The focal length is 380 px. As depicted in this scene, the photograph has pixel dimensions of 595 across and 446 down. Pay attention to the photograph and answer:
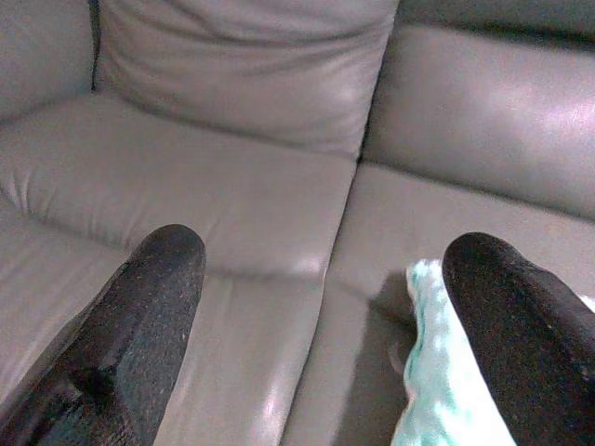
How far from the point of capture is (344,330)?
442 mm

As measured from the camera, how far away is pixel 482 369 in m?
0.086

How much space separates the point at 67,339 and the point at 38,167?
61.7 centimetres

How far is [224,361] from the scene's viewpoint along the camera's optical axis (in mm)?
384

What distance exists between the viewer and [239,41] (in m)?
0.626

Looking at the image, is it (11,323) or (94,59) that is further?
(94,59)

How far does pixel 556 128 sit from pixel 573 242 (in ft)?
0.607

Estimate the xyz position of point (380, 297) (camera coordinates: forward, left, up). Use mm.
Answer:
(481, -99, -96)

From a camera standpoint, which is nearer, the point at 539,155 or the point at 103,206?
the point at 103,206

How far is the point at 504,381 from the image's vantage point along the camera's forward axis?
0.078 m

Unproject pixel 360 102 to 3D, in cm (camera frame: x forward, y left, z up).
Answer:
(69.4, -10.6, 22.0)

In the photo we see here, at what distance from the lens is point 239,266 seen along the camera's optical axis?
49.3 cm

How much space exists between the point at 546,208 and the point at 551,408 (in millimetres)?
704

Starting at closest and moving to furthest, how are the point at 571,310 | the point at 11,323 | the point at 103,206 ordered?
1. the point at 571,310
2. the point at 11,323
3. the point at 103,206

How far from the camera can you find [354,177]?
68.7cm

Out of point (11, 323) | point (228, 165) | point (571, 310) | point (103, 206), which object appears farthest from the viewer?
point (228, 165)

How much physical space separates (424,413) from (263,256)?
274 mm

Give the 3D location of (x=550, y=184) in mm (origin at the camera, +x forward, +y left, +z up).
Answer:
(633, -416, 64)

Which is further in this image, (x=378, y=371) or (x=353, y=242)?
(x=353, y=242)

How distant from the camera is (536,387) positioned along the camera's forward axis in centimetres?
6.8

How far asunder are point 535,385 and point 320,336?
37.7cm

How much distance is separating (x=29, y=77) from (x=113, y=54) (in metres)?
0.142

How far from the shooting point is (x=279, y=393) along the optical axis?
371 millimetres
